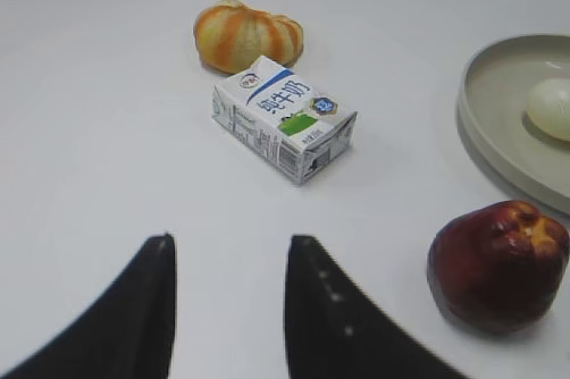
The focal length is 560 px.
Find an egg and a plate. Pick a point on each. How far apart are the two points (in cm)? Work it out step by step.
Egg: pixel (554, 98), depth ≈ 42.0 cm
Plate: pixel (542, 163), depth ≈ 41.8 cm
Offset in the image plane ≈ 5.0 cm
Depth offset = 42.0 - 41.8 = 0.2 cm
Distance = √(offset in the image plane² + depth offset²) = √(5.0² + 0.2²) = 5.0 cm
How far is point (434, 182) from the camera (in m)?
0.410
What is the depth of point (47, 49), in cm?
53.8
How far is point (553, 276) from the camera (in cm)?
28.8
